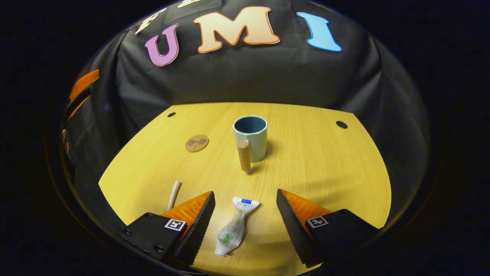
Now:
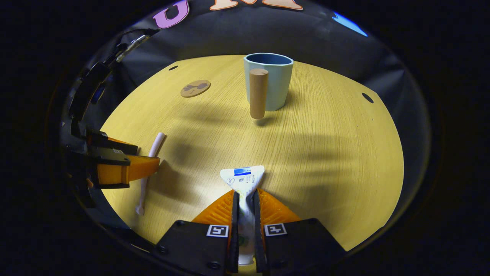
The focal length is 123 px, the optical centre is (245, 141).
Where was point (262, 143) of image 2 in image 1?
[251, 186]
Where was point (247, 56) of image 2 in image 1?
[235, 122]
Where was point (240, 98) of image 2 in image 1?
[233, 153]
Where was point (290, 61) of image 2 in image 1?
[265, 124]
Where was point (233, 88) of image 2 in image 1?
[227, 143]
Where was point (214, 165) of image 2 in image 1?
[220, 203]
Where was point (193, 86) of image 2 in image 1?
[194, 141]
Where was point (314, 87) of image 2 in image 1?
[290, 132]
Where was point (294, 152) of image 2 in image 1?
[274, 190]
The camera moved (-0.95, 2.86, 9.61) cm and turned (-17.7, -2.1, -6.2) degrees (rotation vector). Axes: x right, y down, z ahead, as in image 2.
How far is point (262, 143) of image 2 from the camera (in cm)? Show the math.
Match in image 1: (251, 186)
Lens distortion: too large to triangulate
Estimated depth ~ 18.0 cm
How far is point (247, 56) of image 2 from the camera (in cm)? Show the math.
Match in image 1: (235, 122)
Lens distortion: too large to triangulate
Estimated depth ~ 15.8 cm
